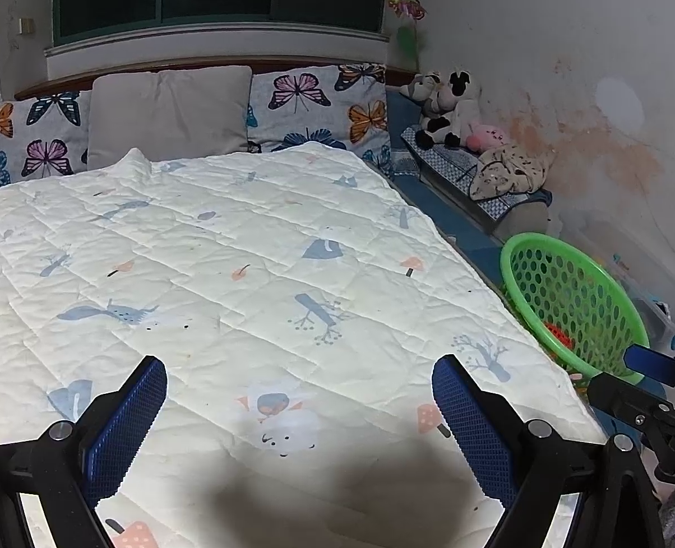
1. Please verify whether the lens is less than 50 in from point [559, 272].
yes
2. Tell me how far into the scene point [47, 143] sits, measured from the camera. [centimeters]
It's roughly 80.1 cm from the lens.
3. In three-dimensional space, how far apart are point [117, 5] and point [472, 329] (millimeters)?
They're about 2255 mm apart.
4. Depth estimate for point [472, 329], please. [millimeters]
302 mm, roughly.
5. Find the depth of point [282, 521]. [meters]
Looks like 0.157 m.
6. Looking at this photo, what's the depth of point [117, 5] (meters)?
Looks like 1.205 m.
